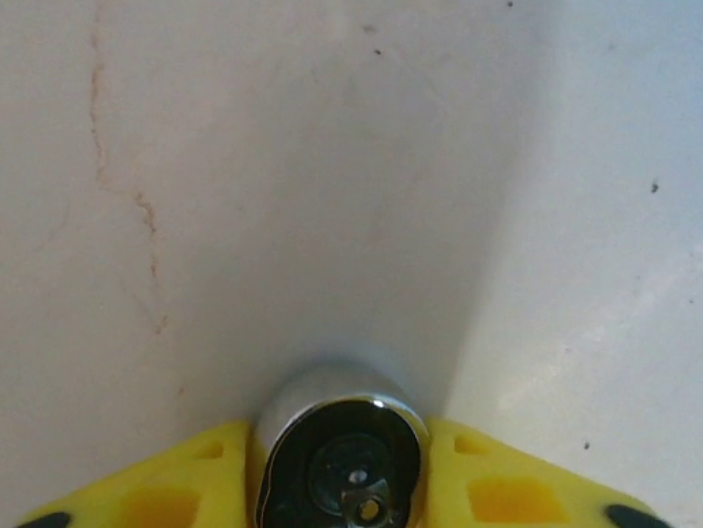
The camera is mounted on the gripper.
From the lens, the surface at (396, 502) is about 3.2 inches away.
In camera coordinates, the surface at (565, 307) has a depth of 3.5 inches.
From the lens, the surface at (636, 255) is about 3.4 inches away.
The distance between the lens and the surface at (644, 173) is 3.3 inches.
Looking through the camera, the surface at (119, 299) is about 3.4 inches away.
